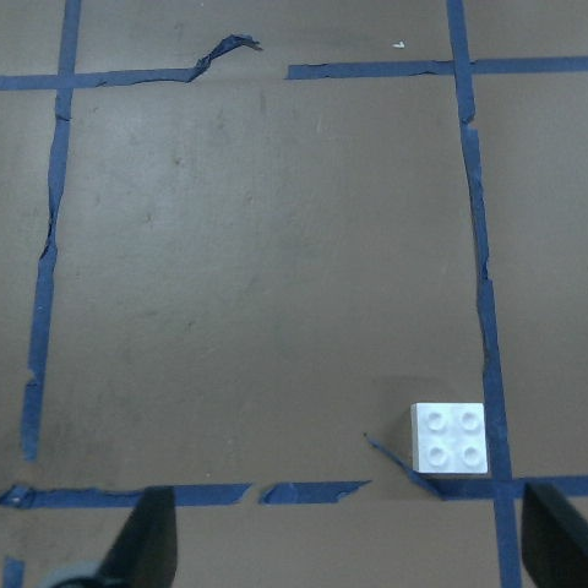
depth of the block
A rough figure will do.
Answer:
around 11 in
